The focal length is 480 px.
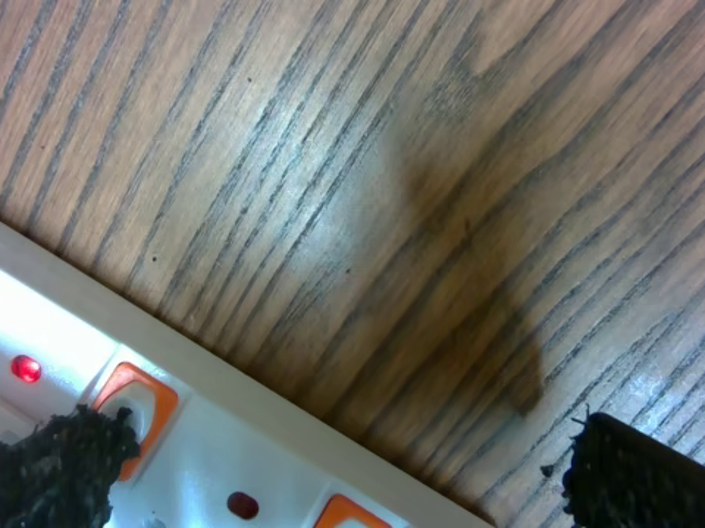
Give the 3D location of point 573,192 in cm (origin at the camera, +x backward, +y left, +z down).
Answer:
(-10.2, -4.8, -1.5)

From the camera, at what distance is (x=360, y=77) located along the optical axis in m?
0.104

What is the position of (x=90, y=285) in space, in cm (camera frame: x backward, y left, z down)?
(-11.6, 6.4, 0.5)

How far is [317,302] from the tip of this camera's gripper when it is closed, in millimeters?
33

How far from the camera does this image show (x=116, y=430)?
9.5 centimetres

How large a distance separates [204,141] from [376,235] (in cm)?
4.6

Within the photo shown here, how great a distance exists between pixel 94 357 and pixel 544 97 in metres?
0.110

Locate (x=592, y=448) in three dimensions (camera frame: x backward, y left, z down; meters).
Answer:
(-0.090, -0.046, 0.035)

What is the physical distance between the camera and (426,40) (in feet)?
0.330

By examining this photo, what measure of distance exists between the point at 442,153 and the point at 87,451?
3.55 inches

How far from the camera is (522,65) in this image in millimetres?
99

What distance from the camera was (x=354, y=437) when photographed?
0.391 ft

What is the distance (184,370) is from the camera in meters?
0.106

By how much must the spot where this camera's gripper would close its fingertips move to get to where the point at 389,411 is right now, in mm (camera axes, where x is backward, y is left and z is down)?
(-22, -10, 2)

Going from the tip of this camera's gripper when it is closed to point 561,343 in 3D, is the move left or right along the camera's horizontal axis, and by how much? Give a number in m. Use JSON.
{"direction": "right", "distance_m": 0.048}

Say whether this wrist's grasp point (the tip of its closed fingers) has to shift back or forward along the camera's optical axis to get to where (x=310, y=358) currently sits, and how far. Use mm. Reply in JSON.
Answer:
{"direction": "forward", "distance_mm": 22}

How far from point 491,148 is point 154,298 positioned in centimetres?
8.8

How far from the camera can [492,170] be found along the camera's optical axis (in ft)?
0.341

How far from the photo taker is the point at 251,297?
11.6 centimetres

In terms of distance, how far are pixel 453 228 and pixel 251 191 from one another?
4.7 cm

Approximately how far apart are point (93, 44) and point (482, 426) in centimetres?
12.9

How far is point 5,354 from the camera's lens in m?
0.100
